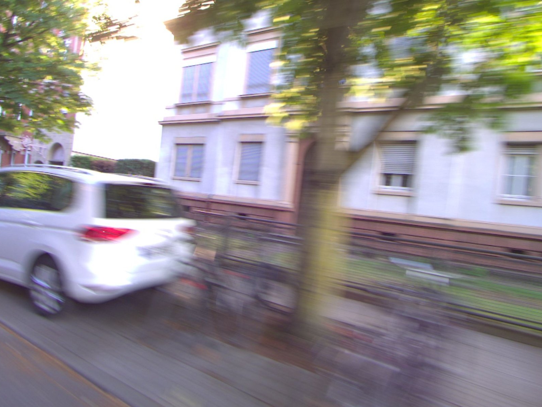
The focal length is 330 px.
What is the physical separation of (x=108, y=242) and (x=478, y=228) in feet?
32.2

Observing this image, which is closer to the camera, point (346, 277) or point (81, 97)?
point (346, 277)

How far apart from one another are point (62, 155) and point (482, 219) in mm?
24260

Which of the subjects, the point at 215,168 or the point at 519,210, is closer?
the point at 519,210

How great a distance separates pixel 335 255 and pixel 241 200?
1052 centimetres

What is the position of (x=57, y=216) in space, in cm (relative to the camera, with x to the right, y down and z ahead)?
(-239, 14, 380)

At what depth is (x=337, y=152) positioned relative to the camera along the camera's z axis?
348cm

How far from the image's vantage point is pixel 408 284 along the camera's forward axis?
6582 mm

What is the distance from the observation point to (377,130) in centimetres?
359

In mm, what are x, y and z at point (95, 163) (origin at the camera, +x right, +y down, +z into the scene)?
(-9927, -2186, 19291)

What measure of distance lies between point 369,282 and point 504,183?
6209 millimetres

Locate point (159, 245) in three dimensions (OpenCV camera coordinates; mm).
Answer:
(-1374, 495, 4161)

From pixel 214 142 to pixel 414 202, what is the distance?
29.8ft

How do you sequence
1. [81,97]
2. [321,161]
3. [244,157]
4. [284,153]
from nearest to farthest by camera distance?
[321,161]
[81,97]
[284,153]
[244,157]

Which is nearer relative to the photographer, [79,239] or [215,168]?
[79,239]

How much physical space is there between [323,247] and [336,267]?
1.02ft

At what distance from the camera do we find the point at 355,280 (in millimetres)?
6410

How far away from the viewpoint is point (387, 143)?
3.61 m

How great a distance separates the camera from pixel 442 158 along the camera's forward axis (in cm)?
1002

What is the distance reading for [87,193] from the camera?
3.76m

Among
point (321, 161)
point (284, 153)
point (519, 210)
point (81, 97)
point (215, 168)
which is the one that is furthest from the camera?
point (215, 168)

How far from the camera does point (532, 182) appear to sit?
923 centimetres

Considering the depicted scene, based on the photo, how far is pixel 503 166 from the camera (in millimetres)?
9565
